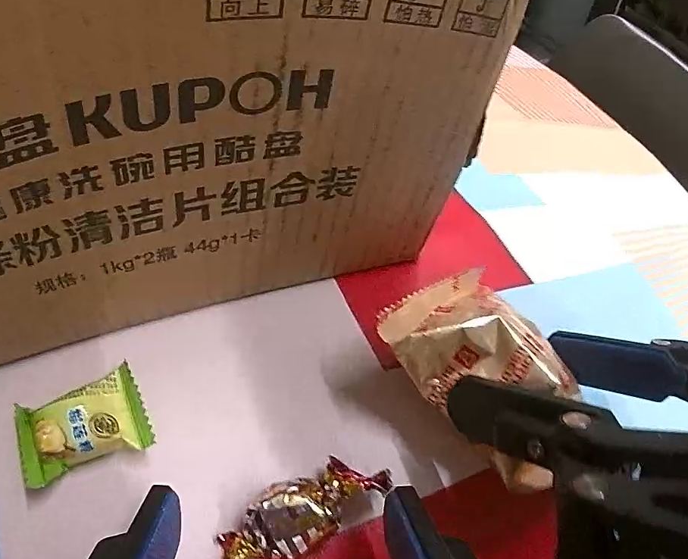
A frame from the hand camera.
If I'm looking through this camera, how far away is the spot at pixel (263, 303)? roughly 17.5 centimeters
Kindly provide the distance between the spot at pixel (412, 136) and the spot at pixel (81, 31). roughly 9.8 centimeters
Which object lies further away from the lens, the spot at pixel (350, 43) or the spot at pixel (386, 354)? the spot at pixel (386, 354)
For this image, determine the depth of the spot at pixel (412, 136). roughly 14.2 centimeters
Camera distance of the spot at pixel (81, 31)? roughly 7.4 centimeters
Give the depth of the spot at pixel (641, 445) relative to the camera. roughly 7.6 centimeters
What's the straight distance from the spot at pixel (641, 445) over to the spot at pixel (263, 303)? roughly 13.7 centimeters
